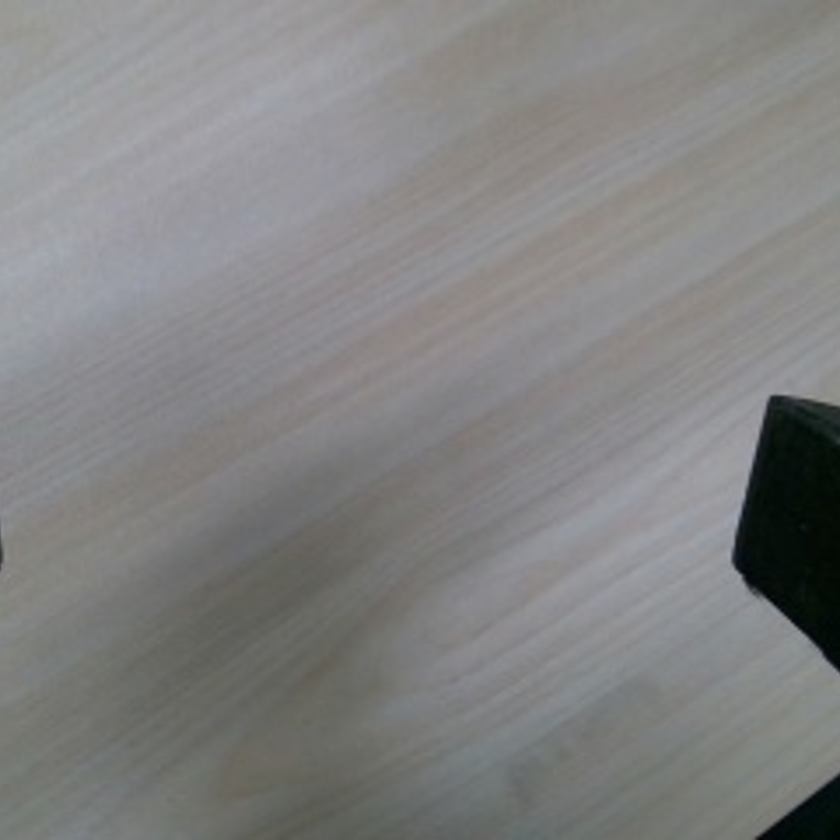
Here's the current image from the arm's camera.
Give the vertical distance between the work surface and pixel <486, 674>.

It's 0.0cm up.

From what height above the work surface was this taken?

It's 16.3cm up.

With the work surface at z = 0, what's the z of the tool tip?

The drop is 5.4cm.

